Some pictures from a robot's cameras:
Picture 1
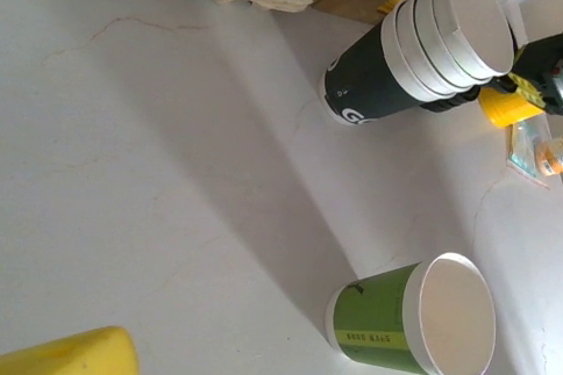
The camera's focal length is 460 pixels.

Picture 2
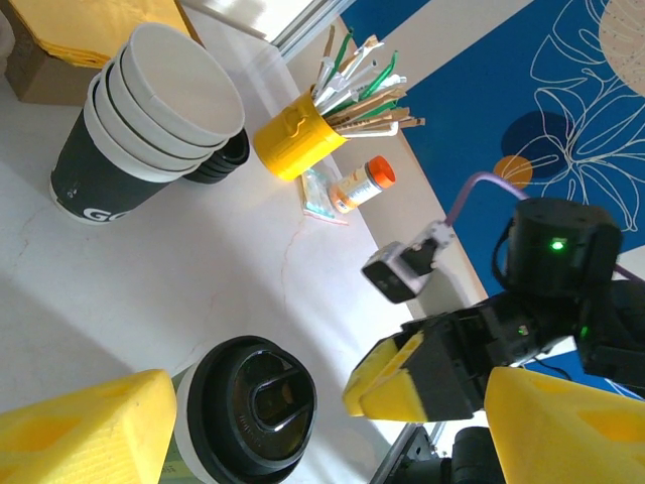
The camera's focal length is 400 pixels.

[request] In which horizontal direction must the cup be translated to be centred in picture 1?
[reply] Left.
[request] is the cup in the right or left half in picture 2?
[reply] Left.
